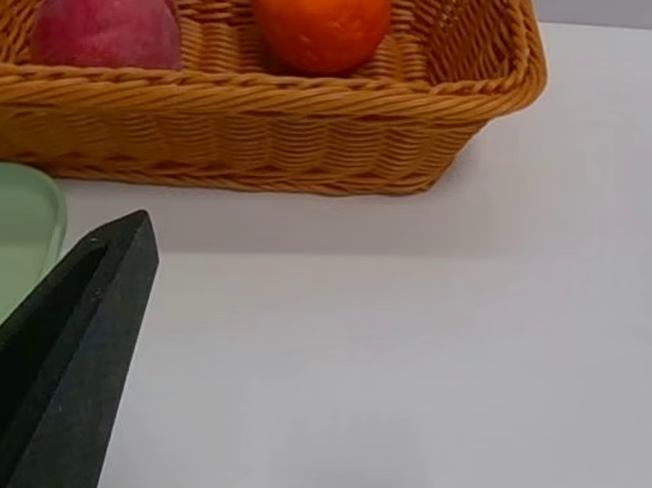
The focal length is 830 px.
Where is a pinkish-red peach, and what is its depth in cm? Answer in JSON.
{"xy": [109, 21], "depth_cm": 36.3}
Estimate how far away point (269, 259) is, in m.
0.389
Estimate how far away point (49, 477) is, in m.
0.088
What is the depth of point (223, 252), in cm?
38.8
